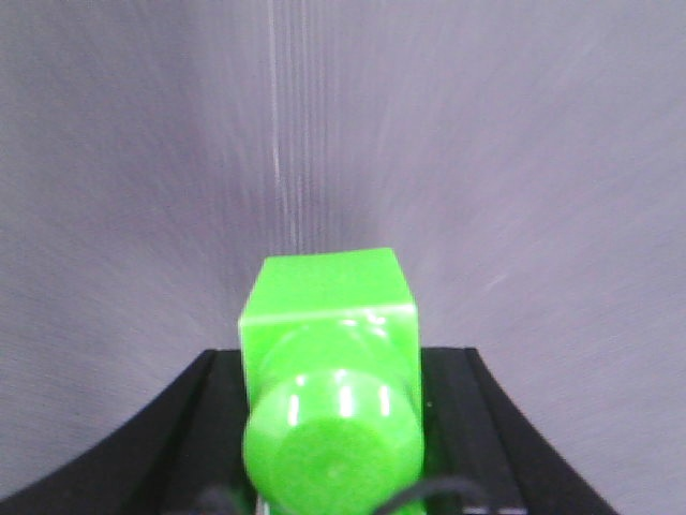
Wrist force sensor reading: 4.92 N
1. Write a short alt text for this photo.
Bright green object between black gripper fingers
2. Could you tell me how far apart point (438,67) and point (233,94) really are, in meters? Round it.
0.07
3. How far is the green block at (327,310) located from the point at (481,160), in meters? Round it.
0.11
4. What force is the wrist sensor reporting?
The wrist sensor is reporting a force of 4.92 N.
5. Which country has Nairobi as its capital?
Kenya
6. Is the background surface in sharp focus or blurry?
Blurry
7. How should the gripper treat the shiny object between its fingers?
Hold it with a firm but gentle grip so its smooth surface doesn't slip.
